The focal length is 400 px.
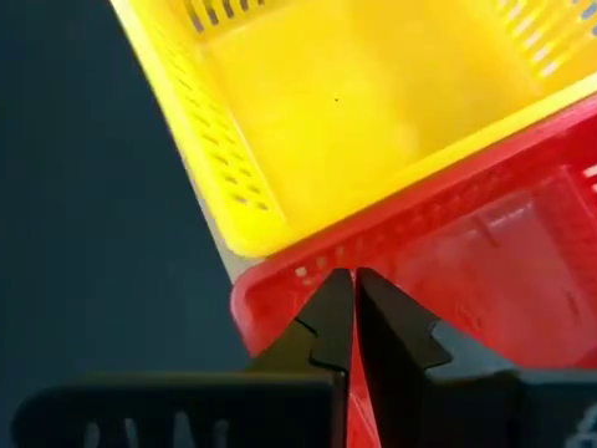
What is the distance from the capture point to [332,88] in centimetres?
19.9

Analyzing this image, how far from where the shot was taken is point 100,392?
35 mm

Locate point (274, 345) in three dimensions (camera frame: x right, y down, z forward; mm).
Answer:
(-4, 20, 67)

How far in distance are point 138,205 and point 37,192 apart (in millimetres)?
83

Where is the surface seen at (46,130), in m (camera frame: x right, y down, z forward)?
(-0.206, -0.077, 0.344)

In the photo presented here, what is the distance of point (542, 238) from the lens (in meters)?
0.182

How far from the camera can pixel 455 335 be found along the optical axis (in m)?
0.069

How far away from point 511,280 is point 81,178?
12.54 inches

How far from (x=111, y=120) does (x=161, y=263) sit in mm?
127

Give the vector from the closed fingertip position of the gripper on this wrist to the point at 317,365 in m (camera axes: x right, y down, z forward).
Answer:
(-0.014, 0.002, -0.048)

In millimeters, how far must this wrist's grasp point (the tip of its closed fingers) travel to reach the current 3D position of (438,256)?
89

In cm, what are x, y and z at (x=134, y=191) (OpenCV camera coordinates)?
(-12.9, -2.6, 33.2)

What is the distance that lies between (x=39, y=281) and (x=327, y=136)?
264 millimetres

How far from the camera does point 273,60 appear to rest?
0.203m

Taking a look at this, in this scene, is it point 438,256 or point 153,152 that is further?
point 153,152

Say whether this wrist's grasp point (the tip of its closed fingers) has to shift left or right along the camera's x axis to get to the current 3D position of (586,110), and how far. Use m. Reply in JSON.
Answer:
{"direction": "right", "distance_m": 0.070}

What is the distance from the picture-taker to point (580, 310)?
178mm

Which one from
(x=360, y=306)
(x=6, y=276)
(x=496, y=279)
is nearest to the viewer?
(x=360, y=306)

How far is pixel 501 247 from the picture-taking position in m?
0.183

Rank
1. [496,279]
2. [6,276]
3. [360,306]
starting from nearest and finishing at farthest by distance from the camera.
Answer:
[360,306] → [496,279] → [6,276]

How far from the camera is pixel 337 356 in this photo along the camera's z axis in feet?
0.206

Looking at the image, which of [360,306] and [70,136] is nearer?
[360,306]

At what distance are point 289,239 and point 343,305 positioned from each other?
1.45 inches

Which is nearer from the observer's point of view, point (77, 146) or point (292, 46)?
point (292, 46)

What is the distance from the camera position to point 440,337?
2.66 inches

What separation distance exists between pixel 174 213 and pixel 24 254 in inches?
4.75

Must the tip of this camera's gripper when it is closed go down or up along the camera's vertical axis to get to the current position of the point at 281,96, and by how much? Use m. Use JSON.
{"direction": "up", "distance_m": 0.081}
